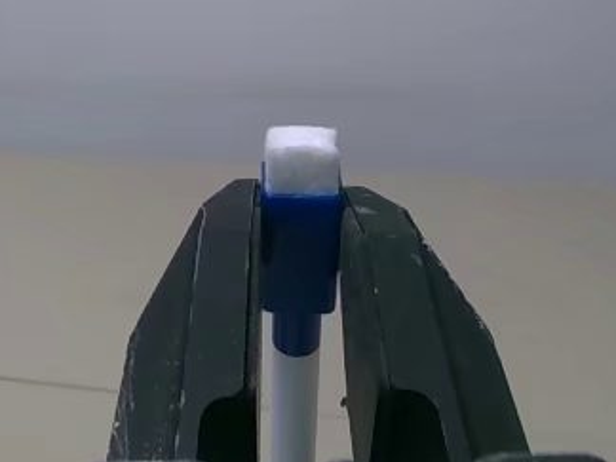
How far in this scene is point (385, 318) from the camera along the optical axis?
92 mm

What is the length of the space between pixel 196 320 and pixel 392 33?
48.51 inches

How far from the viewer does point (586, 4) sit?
1.222 m

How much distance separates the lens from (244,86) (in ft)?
4.331

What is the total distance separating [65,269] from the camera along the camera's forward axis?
0.702m

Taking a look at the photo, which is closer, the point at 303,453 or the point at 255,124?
the point at 303,453

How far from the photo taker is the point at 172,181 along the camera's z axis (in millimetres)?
982

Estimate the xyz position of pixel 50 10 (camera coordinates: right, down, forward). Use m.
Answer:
(-0.471, -0.404, 1.306)

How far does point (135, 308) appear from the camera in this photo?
630mm

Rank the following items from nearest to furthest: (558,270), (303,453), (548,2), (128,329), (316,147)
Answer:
(316,147) → (303,453) → (128,329) → (558,270) → (548,2)

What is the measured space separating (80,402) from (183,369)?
17.72 inches

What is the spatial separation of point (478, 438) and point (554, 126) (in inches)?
51.14

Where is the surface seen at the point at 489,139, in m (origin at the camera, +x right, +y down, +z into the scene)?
(0.308, -0.159, 1.317)

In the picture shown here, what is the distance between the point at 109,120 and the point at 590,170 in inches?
33.58

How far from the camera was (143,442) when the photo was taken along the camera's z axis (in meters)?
0.077

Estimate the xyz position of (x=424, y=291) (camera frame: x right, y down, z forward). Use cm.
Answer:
(1.4, 0.7, 9.6)

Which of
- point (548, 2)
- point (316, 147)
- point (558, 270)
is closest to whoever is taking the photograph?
point (316, 147)

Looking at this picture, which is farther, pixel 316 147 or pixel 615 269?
pixel 615 269

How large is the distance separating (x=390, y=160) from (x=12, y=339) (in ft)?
2.898

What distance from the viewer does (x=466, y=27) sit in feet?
4.102

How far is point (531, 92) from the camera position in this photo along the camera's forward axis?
4.205 feet

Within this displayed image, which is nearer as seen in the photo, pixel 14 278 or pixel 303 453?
pixel 303 453

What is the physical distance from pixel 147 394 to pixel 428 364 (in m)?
0.031
